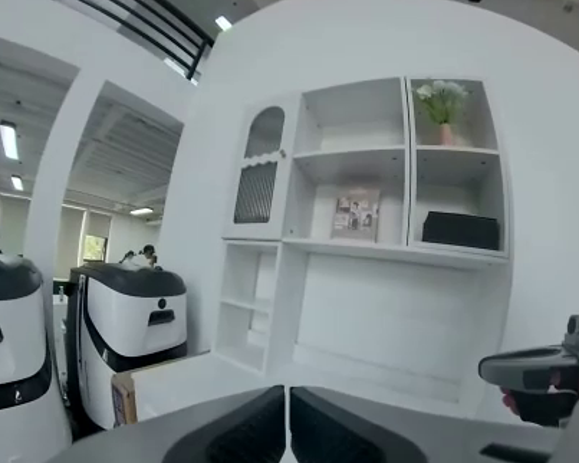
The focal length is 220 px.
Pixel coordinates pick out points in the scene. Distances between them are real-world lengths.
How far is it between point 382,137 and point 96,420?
6.235ft

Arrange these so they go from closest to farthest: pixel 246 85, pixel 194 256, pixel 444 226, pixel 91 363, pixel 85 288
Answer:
pixel 444 226 → pixel 91 363 → pixel 85 288 → pixel 194 256 → pixel 246 85

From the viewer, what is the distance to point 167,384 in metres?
0.487

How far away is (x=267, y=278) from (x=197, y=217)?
26.66 inches

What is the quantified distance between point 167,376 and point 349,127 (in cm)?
124.6

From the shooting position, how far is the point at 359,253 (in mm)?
750

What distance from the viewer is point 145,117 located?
1643mm

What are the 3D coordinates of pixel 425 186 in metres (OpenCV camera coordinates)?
(0.521, -0.193, 0.781)

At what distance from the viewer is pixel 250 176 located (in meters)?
0.875

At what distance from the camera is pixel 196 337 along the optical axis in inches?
45.38

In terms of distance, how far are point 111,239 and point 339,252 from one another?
20.426ft

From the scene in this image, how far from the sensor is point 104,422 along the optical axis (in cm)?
56.4

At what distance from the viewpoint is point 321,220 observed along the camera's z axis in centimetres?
95.4

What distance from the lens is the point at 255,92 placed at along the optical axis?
1.374 meters

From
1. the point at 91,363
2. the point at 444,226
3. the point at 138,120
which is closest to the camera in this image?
the point at 444,226

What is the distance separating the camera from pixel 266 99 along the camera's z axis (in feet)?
3.073

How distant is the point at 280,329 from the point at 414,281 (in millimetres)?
535

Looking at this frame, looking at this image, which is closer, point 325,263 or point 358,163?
point 358,163

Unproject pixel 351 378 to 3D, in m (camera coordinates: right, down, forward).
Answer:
(0.251, 0.564, 0.702)

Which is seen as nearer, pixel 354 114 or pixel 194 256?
pixel 354 114

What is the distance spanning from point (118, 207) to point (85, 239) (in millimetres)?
1330

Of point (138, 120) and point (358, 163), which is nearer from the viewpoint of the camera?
point (358, 163)

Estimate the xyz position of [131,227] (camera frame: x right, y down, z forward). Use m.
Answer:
(-4.327, -0.281, 5.262)
